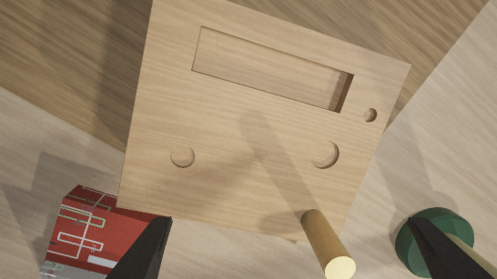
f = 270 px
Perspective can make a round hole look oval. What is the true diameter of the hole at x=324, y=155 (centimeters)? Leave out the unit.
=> 2.3
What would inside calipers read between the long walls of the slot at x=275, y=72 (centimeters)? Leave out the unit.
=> 2.9
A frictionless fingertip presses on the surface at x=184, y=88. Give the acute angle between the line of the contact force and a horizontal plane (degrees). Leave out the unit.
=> 90
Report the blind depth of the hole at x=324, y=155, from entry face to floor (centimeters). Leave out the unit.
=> 0.4
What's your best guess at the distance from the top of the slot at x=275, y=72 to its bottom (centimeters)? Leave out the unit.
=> 1.0
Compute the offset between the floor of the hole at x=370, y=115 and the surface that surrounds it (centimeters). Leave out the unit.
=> 0.5
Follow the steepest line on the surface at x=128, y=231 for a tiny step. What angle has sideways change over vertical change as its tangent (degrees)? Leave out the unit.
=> 90
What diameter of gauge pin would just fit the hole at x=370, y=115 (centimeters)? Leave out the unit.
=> 1.1
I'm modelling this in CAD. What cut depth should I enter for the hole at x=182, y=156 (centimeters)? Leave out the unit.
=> 0.3
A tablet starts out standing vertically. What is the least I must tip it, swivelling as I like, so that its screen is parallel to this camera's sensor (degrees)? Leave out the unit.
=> 73
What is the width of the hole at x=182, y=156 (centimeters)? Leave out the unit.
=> 1.7
